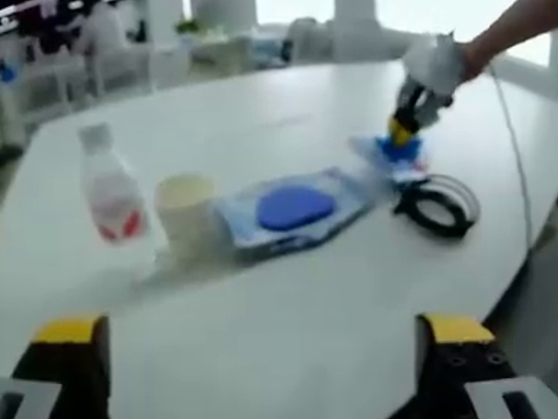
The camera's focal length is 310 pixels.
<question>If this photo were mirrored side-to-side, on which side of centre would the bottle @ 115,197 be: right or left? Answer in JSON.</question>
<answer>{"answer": "right"}</answer>
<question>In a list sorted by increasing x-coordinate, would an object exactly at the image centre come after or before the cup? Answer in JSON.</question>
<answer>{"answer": "after"}</answer>
